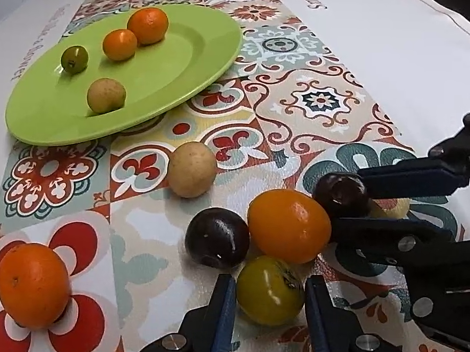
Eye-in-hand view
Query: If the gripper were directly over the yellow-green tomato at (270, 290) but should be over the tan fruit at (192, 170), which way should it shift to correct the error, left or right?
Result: left
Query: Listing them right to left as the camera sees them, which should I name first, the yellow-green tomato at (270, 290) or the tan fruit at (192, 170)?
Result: the yellow-green tomato
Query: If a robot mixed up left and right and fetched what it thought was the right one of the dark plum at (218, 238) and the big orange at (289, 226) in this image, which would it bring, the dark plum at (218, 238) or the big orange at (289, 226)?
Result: the dark plum
